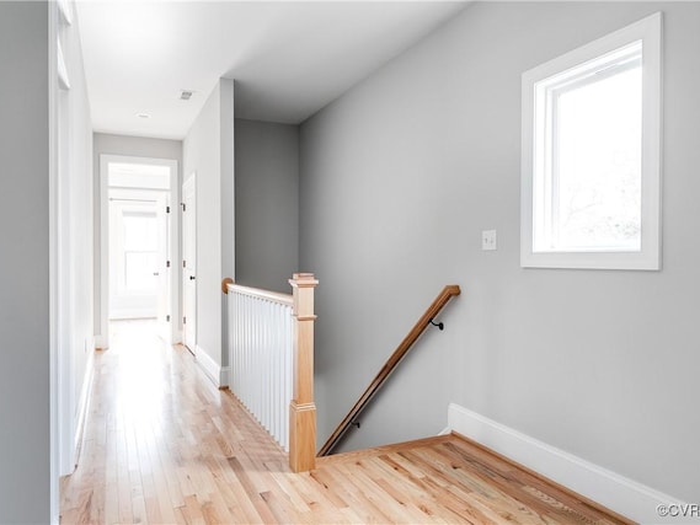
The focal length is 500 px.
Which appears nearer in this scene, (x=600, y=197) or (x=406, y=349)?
(x=600, y=197)

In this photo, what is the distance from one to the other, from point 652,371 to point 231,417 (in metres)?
2.46

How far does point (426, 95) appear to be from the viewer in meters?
3.43

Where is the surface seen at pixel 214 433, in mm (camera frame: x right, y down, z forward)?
(-815, 1029, 3017)

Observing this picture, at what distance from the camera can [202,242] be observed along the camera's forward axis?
509 centimetres

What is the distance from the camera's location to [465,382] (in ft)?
9.91

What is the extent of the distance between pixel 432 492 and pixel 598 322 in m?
1.05

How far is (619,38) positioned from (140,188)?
23.2 ft

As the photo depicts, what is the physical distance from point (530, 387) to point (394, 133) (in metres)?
2.13

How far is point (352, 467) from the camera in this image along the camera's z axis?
8.26 feet

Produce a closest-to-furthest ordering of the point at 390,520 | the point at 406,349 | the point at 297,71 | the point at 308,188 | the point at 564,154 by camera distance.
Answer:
the point at 390,520 < the point at 564,154 < the point at 406,349 < the point at 297,71 < the point at 308,188

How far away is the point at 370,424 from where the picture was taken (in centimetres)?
405

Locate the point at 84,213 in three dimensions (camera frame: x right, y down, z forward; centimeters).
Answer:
(-203, -38, 381)

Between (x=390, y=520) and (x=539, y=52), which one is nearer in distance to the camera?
(x=390, y=520)

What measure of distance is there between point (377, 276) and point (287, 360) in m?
1.54

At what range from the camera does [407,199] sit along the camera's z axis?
3.64 m

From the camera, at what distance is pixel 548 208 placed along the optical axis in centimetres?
255

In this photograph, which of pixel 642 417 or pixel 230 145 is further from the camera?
pixel 230 145

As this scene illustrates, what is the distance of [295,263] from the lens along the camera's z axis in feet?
18.8

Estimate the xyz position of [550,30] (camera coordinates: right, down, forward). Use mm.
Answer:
(976, -1132, 2476)

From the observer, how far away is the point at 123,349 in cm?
591

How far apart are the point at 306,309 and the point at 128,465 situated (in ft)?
4.01

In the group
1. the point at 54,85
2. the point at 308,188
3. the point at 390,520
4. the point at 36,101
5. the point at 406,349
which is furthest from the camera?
the point at 308,188
